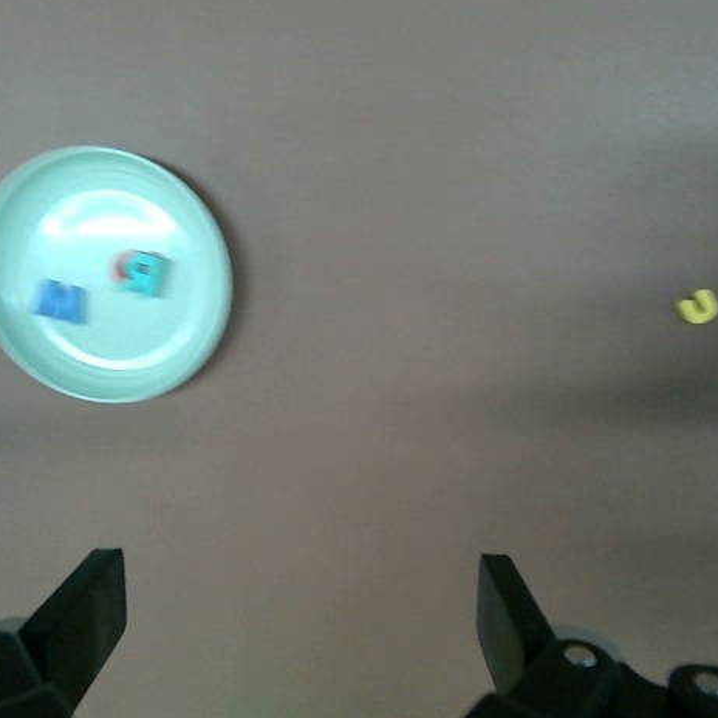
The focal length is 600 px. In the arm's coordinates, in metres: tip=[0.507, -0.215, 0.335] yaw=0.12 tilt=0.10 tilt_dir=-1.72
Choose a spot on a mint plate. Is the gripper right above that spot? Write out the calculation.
Mint plate: pixel (191, 232)
Going straight down, the gripper lands at: (338, 357)
Gap right in the image ≈ -0.113 m
Gap up in the image ≈ 0.104 m
Image right, in the arm's axes = (cos(yaw), sin(yaw)) = (cos(0.12), sin(0.12)) = (0.993, 0.120)
Image up, in the arm's axes = (-sin(yaw), cos(yaw)) = (-0.120, 0.993)
Move = gap right × image right + gap up × image up = -0.113 × (0.993, 0.120) + 0.104 × (-0.120, 0.993) = (-0.125, 0.090) m
Target = tip + move = (0.507, -0.215) + (-0.125, 0.090) = (0.382, -0.125) m
Length of the move = √((-0.125)² + 0.090²) = 0.154 m
Lined up (within 0.02 m)? 0.154 ≥ 0.02, so no
